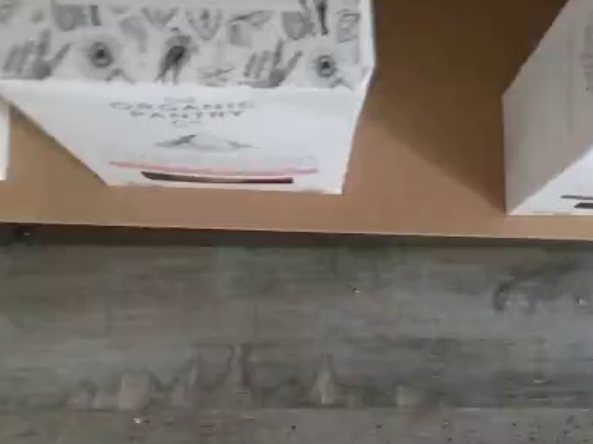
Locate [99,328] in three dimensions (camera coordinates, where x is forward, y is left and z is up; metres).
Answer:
(0.536, 0.113, -0.061)

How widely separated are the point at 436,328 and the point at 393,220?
0.302 ft

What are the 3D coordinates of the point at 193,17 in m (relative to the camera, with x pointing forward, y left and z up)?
(0.299, 0.033, 0.065)

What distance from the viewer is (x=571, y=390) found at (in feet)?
1.72

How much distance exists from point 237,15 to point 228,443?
0.30 m

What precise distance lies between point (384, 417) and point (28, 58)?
30.9 cm

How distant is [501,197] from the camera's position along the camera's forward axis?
47.5 centimetres

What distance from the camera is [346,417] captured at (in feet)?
1.72

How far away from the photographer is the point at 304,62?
29.7 cm

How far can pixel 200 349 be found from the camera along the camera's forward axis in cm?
53.3

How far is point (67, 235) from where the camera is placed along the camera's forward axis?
54.4cm

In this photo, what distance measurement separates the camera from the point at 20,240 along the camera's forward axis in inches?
20.73

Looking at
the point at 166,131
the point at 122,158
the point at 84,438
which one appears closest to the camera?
the point at 166,131

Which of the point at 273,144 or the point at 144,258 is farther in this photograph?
the point at 144,258

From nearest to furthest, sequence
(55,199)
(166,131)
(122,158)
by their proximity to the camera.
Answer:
(166,131) < (122,158) < (55,199)

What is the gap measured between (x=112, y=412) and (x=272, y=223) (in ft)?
0.49

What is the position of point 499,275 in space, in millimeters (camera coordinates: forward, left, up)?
(539, -122, -32)

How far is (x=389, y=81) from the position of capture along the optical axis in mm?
485

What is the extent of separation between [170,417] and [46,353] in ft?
0.26

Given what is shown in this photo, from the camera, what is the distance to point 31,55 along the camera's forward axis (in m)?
0.30

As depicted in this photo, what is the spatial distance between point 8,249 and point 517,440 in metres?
0.32

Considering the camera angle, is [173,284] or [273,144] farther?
[173,284]

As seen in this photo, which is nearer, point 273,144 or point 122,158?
point 273,144
